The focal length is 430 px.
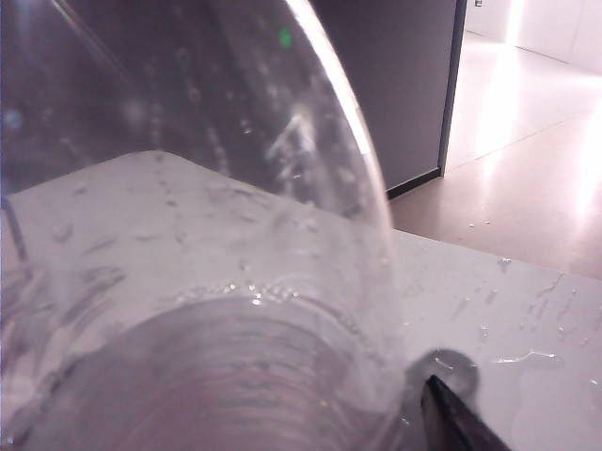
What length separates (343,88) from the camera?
1741mm

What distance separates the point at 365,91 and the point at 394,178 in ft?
1.822

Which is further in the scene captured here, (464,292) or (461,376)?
(464,292)

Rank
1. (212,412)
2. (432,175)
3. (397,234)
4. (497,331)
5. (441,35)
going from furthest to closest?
(432,175) > (441,35) > (397,234) > (497,331) > (212,412)

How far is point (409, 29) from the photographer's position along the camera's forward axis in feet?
6.201

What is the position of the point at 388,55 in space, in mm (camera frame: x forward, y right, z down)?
(1852, 352, -727)

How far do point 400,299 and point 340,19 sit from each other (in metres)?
1.536

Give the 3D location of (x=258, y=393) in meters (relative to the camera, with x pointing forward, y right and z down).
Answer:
(0.239, -0.027, 0.094)

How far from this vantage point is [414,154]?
2275mm

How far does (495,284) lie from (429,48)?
1.979 meters

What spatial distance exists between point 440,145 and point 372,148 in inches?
23.71

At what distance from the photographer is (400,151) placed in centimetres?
218.3

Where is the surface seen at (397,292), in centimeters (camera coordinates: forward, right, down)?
(31.2, 6.6, 5.0)

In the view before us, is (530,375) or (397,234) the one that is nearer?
(530,375)

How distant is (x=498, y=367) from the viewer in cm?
24.8

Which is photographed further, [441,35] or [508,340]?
[441,35]

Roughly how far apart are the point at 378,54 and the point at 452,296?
170.6 centimetres

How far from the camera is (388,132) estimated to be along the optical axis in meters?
2.058

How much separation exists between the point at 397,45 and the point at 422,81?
28.9 cm

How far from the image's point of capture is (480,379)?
0.242 meters

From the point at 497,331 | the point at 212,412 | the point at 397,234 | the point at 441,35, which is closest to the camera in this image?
the point at 212,412

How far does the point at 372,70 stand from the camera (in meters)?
1.822

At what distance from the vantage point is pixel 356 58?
173.5 centimetres
